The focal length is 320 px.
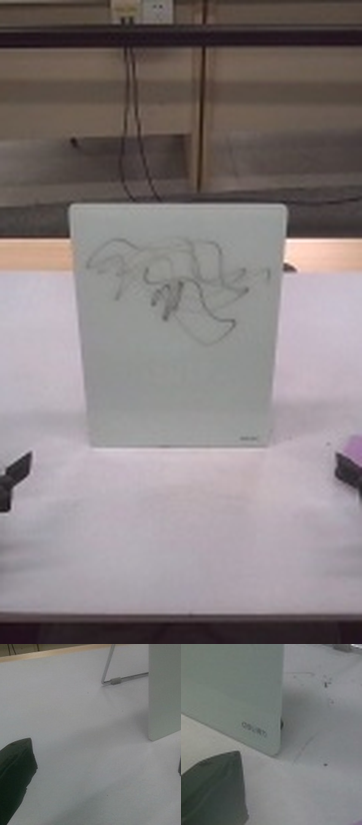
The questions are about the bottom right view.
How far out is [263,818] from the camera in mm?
181

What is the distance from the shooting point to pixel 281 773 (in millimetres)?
201

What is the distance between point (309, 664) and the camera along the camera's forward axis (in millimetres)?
293

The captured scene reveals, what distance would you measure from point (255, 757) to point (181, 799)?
14.3cm

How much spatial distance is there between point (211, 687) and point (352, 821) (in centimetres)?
13.3

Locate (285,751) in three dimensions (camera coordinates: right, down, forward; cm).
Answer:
(1.0, 1.1, 21.5)

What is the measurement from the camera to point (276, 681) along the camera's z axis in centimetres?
19.2

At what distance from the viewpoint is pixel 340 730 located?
0.22 m

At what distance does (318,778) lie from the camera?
0.630ft

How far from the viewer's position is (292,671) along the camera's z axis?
290mm

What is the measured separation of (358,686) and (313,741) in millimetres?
70

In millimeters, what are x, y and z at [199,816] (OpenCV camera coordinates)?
(-15, 18, 74)

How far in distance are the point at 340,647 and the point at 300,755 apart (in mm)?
140

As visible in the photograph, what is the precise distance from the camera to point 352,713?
22.9 cm

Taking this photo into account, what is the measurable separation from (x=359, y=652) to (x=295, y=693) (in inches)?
3.19

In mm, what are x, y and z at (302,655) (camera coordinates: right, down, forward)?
(29, -75, 308)

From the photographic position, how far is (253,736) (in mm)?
221

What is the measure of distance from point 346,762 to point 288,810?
0.05 meters
